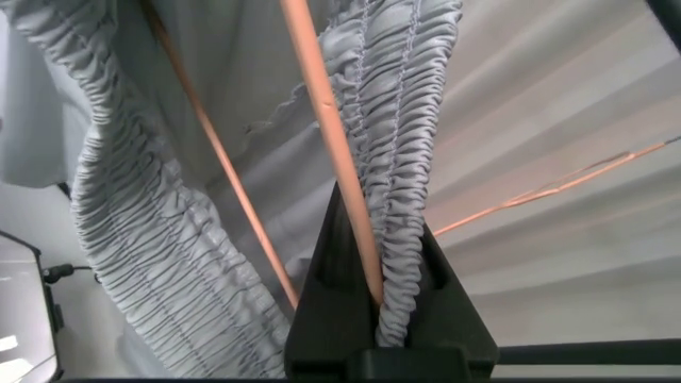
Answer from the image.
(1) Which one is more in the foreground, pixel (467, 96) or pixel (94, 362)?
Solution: Should be pixel (94, 362).
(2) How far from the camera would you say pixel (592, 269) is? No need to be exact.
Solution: Its depth is about 86 centimetres.
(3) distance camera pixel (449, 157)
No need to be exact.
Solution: It's about 117 centimetres away.
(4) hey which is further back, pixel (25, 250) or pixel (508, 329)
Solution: I'd go with pixel (508, 329).
